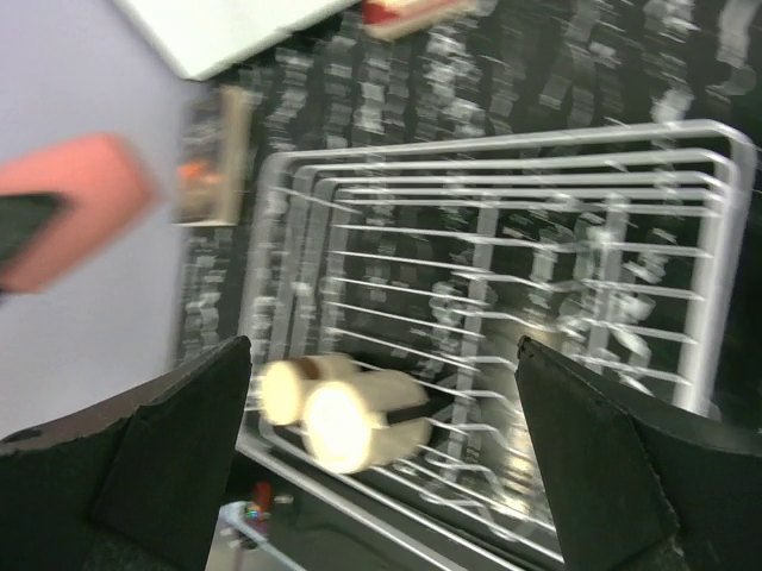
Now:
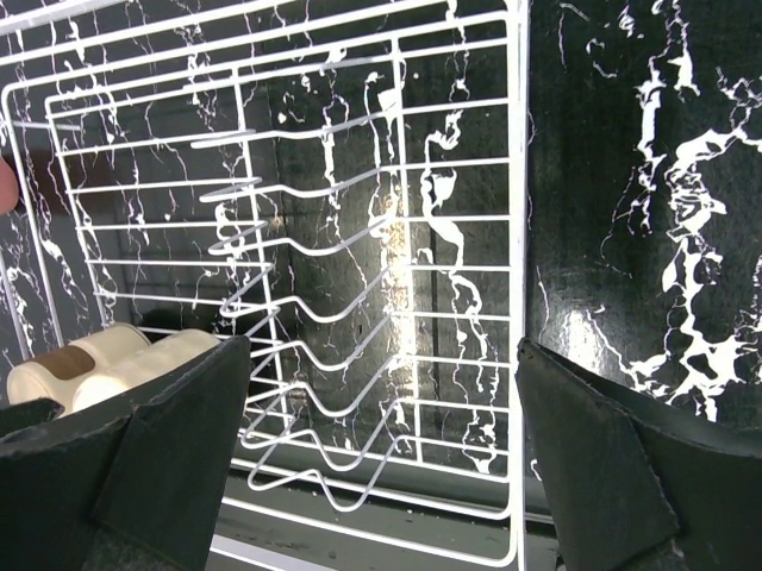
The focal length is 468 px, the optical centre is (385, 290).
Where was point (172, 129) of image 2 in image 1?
[423, 225]
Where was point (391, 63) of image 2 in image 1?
[604, 210]
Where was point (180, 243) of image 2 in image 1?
[404, 304]
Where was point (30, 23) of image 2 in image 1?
[382, 155]
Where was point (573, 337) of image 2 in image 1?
hidden
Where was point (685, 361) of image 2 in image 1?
out of view
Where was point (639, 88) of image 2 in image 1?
out of view
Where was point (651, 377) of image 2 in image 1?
out of view
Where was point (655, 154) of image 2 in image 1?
out of view
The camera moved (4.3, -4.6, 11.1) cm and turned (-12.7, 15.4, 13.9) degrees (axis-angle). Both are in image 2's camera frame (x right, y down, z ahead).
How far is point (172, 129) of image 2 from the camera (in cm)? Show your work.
In image 1: (423, 225)
Lens distortion: small
With the camera's turn undone = (423, 225) rotated by (12.7, -15.4, -13.9) degrees = (264, 120)
Disparity in x = 264 - 172 = 92 px
Pixels from centre = 264 - 385 = -121 px
Depth = (focal length × move right - pixels from centre × move ahead) / disparity = (468 × 4.3 - (-121) × 11.1) / 92 = (2012.4 - (-1343.1)) / 92 = 3355.5 / 92 = 36.5 cm
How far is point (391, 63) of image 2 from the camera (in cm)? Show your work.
In image 1: (604, 210)
Lens distortion: small
With the camera's turn undone = (604, 210) rotated by (12.7, -15.4, -13.9) degrees = (439, 72)
Disparity in x = 439 - 391 = 48 px
Pixels from centre = 439 - 385 = 54 px
Depth = (focal length × move right - pixels from centre × move ahead) / disparity = (468 × 4.3 - 54 × 11.1) / 48 = (2012.4 - 599.4) / 48 = 1413 / 48 = 29.4 cm
